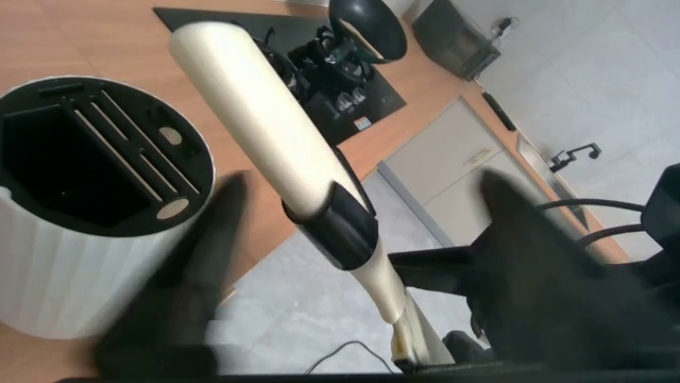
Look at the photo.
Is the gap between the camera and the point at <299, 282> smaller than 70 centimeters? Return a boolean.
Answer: False
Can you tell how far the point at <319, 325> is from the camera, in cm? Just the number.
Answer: 148.3
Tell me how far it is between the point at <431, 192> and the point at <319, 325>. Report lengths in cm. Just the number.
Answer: 104.9
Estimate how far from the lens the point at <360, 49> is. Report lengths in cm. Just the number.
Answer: 92.7
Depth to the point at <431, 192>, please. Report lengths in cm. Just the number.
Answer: 208.0
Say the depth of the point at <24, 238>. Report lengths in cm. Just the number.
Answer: 19.8
